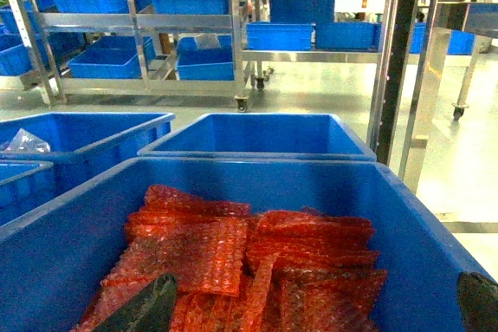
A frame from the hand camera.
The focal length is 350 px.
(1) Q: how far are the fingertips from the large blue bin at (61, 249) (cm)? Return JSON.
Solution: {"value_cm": 30.1}
